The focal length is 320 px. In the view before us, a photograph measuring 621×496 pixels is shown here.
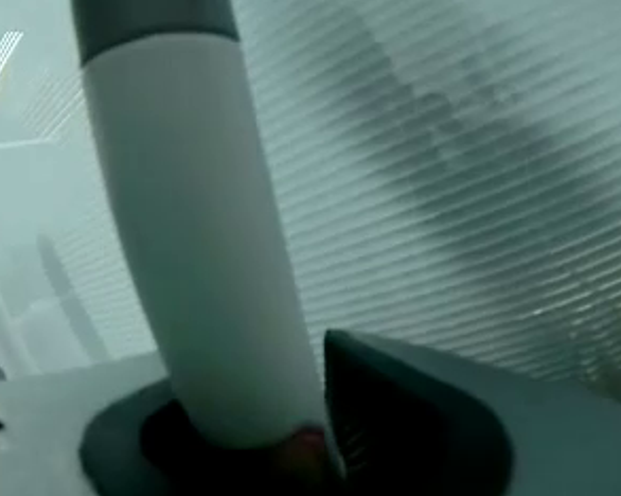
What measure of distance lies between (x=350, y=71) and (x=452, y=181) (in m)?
0.202

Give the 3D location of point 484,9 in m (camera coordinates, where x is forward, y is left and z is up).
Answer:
(0.292, -0.217, 0.282)

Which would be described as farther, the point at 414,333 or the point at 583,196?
the point at 414,333

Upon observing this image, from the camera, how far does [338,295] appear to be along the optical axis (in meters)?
0.525

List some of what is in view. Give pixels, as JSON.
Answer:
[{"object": "white broom handle", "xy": [185, 166]}]

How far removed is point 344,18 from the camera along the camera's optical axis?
349 millimetres

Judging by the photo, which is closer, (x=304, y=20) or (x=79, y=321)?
(x=304, y=20)

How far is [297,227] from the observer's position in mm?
498

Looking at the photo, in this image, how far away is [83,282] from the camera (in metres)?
0.760

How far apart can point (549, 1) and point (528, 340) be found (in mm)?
485

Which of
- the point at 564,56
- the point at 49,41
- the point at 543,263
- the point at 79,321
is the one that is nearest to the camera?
the point at 564,56

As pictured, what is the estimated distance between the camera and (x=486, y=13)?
0.293 meters

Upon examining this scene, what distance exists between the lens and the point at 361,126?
40.5cm

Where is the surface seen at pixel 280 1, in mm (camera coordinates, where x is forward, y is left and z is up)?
(362, 44, 341)

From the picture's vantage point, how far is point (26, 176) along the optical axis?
702mm

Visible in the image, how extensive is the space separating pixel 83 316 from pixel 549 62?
117.2 cm

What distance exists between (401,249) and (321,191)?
144 millimetres

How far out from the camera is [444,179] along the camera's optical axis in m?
0.399
